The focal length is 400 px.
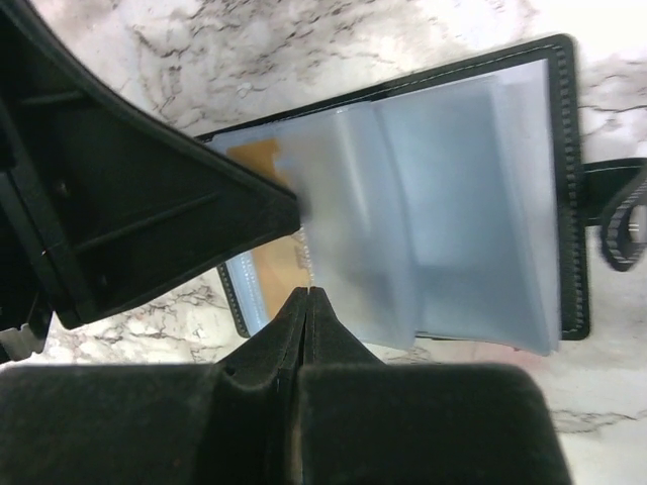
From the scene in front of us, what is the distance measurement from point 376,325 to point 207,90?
0.127 meters

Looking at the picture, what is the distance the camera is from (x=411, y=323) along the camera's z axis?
0.158 meters

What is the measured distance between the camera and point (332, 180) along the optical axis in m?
0.152

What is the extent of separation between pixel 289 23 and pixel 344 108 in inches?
1.66

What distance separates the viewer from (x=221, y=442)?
0.126 ft

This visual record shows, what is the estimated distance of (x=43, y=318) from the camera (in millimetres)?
105

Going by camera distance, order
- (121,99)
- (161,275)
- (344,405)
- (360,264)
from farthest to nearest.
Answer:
1. (360,264)
2. (161,275)
3. (121,99)
4. (344,405)

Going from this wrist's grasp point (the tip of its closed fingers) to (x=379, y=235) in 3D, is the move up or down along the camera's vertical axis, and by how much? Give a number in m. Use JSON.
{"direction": "up", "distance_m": 0.023}

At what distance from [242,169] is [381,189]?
51mm

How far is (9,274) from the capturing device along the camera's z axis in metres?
0.100

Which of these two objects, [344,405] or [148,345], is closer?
[344,405]

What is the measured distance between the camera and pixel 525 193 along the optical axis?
0.128 metres

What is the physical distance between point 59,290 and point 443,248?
12.2 cm

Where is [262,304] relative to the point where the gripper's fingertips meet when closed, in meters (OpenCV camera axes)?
(-0.025, 0.009, 0.041)

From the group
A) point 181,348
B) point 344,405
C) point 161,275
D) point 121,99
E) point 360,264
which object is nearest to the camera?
point 344,405

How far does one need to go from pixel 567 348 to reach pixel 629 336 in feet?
0.066

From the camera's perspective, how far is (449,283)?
0.148 m

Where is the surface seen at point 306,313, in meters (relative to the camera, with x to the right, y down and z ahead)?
(-0.006, 0.020, 0.115)

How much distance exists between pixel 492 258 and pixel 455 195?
26 millimetres

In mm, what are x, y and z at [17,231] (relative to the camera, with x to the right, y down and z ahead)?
(-77, -3, 98)

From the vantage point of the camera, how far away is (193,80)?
17.8 cm

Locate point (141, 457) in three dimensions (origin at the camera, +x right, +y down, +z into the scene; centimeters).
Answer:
(-1.4, 1.6, 2.9)

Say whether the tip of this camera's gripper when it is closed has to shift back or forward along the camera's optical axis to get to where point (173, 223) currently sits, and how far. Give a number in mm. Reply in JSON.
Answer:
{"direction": "back", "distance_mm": 19}

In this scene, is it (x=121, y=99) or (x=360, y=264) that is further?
(x=360, y=264)

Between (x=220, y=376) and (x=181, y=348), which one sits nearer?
(x=220, y=376)

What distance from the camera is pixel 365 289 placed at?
0.522ft

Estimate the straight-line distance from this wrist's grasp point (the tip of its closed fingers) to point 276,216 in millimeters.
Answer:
33
